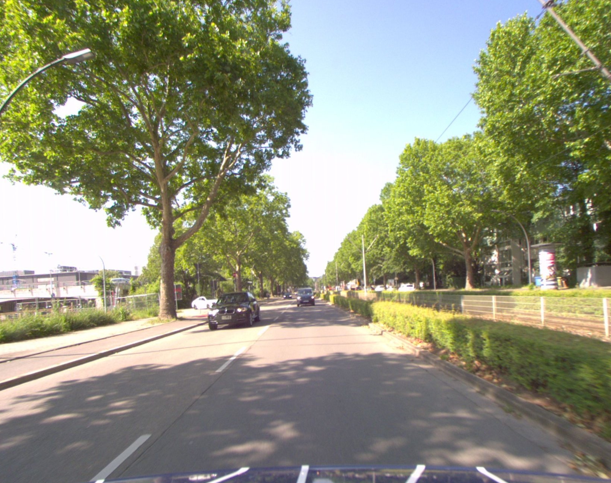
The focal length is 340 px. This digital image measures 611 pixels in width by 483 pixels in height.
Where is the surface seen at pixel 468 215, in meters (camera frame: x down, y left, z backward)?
(-3.20, -20.95, -44.67)

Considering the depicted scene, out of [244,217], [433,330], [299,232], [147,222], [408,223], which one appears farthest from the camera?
[299,232]

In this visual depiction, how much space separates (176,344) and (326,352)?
6.11 metres

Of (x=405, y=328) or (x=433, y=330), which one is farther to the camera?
(x=405, y=328)

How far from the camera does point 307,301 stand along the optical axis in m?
33.0

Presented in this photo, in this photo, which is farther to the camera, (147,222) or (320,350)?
(147,222)

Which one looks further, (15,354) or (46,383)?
(15,354)

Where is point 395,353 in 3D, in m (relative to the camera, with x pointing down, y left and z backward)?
(2.95, -2.41, -8.69)

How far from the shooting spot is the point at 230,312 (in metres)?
15.2

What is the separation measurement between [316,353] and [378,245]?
189 feet

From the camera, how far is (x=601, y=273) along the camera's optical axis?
1161 inches

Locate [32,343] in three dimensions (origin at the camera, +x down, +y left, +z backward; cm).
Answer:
(411, 1106, -1343)

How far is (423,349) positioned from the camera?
318 inches

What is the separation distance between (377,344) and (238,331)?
24.0ft

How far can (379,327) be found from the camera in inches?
507

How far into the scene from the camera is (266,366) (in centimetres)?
737

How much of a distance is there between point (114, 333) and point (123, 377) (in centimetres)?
967

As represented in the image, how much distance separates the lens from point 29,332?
46.9ft

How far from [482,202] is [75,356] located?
46364mm

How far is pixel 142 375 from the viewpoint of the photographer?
731 centimetres

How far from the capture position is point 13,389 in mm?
6633

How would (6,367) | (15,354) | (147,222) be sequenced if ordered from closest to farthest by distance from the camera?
1. (6,367)
2. (15,354)
3. (147,222)

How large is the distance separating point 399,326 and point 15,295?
159 feet
